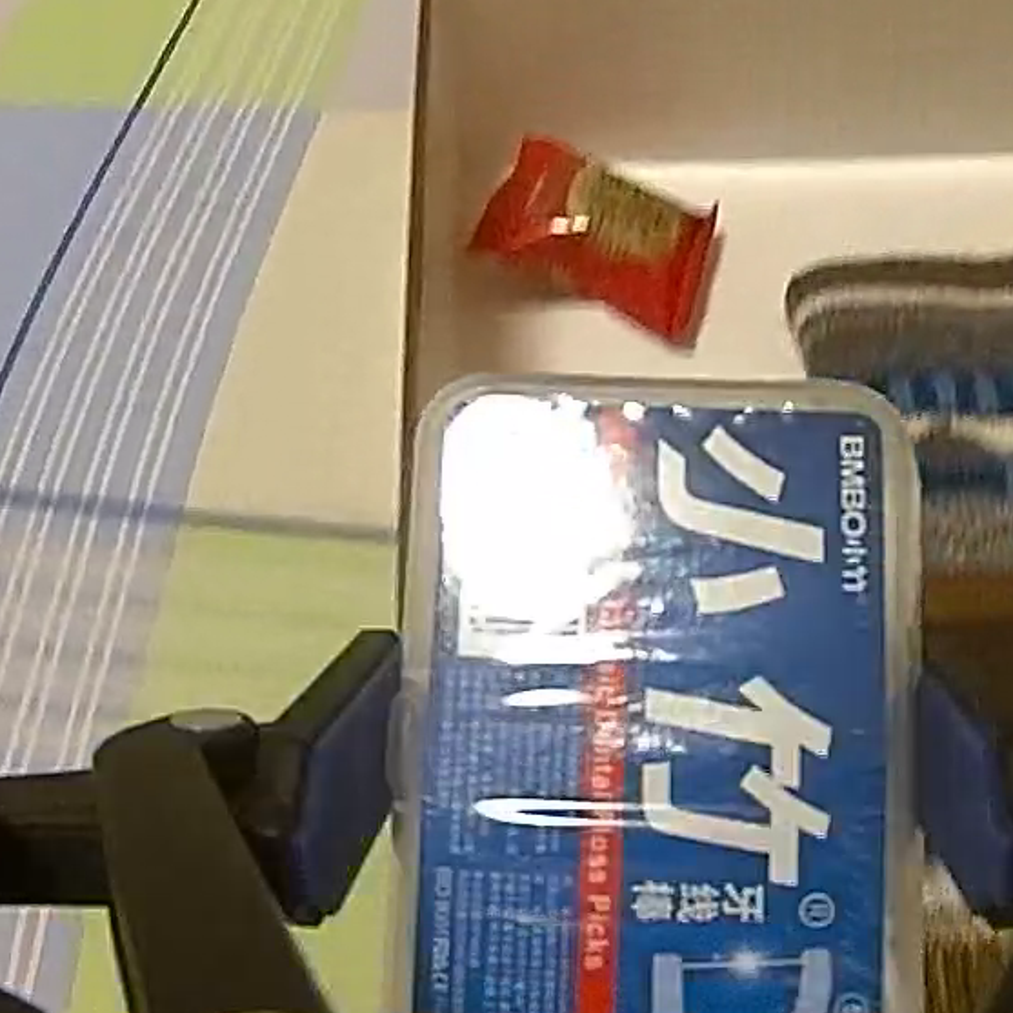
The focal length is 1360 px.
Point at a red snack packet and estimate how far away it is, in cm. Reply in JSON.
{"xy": [593, 233], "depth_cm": 39.3}
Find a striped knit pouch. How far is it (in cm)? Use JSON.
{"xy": [977, 397], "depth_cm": 36.1}
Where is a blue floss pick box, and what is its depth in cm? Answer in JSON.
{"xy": [662, 633], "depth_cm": 13.1}
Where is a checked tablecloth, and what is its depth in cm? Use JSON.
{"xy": [6, 342], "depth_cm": 39.2}
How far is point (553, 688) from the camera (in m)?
0.13
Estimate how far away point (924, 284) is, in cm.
39.6
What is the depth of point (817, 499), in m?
0.14
